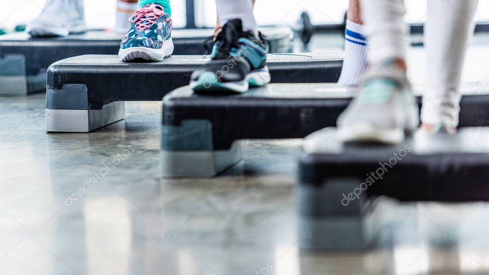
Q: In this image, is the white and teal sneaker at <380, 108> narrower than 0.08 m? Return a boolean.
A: False
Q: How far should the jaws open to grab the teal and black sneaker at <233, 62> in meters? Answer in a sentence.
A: To grasp the teal and black sneaker at <233, 62>, the gripper must open about 0.12 m.
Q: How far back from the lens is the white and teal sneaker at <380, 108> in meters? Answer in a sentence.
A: The white and teal sneaker at <380, 108> lies at roughly 1.57 m from the camera.
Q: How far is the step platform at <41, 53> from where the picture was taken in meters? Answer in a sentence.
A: The distance between the lens and the step platform at <41, 53> is 2.86 m.
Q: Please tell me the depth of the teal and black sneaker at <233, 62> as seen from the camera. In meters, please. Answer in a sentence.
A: The camera depth at the teal and black sneaker at <233, 62> is 1.87 m.
